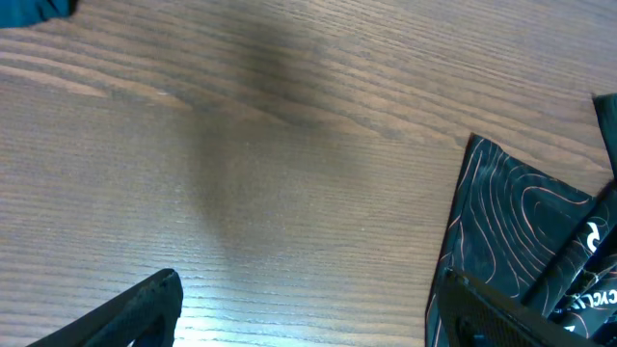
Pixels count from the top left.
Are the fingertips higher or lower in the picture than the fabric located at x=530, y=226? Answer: lower
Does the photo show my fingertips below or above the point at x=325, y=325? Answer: above
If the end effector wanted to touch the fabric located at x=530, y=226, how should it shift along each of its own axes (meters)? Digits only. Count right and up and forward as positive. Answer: 0.220, -0.112, 0.186
